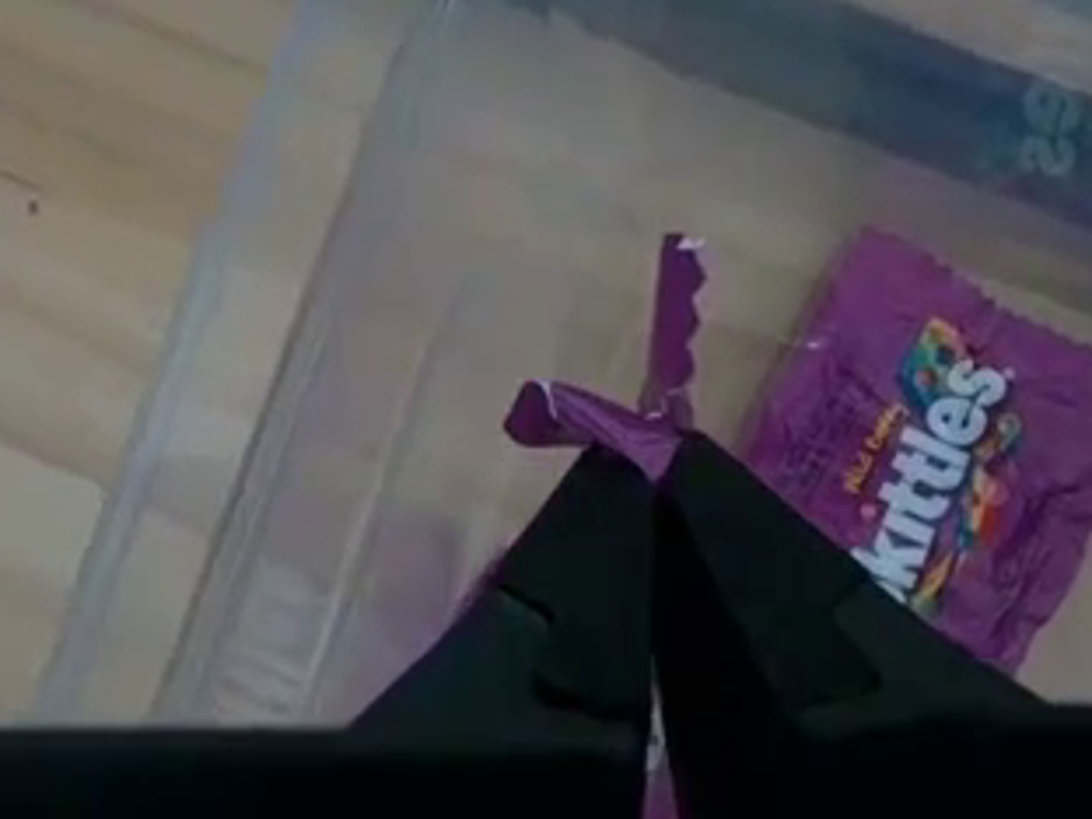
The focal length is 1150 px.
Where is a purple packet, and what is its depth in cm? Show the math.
Location: (960, 435)
Edge pixels: (798, 343), (1089, 531)
Apparent size = √((1089 - 798)² + (531 - 343)²) = 346 px
Physical size ≈ 6.7 cm
Distance = focal length · physical size / apparent size = 1150 · 6.7 / 346 = 22.3 cm
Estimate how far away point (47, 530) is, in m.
0.25
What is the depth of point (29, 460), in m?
0.25
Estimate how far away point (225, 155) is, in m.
0.25
